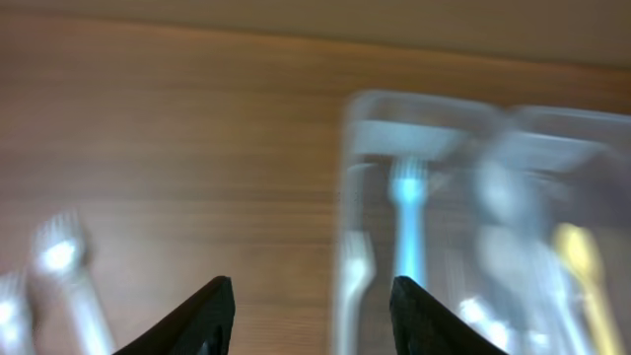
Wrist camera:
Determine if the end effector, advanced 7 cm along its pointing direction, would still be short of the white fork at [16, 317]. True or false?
true
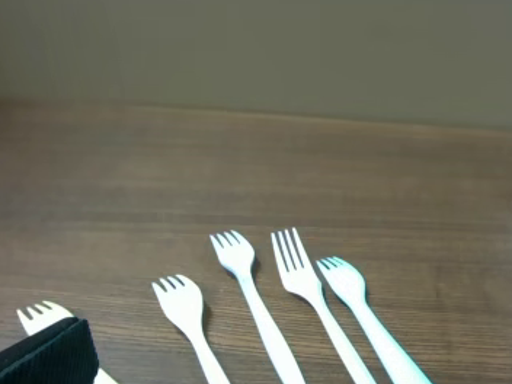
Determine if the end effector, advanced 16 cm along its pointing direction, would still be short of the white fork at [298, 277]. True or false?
true
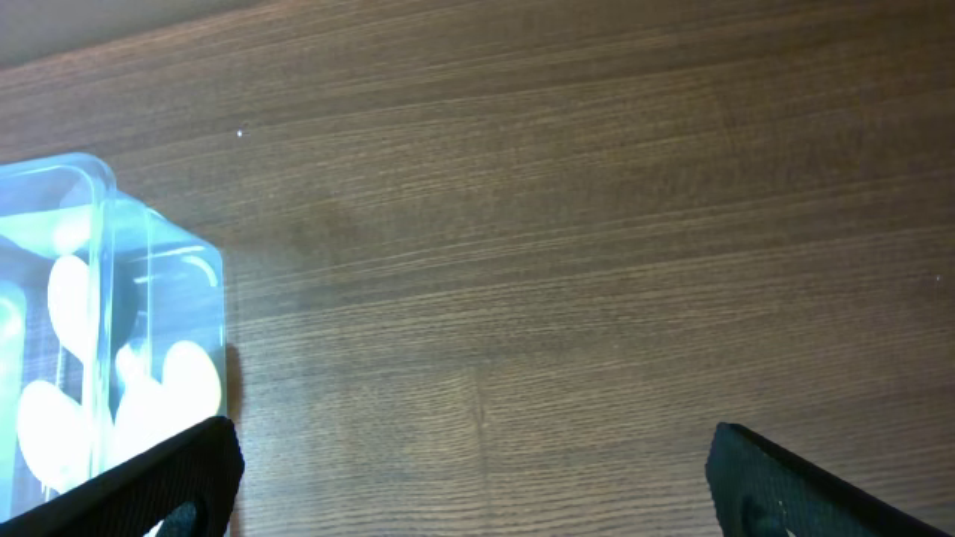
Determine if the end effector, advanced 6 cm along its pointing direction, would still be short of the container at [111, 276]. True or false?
true
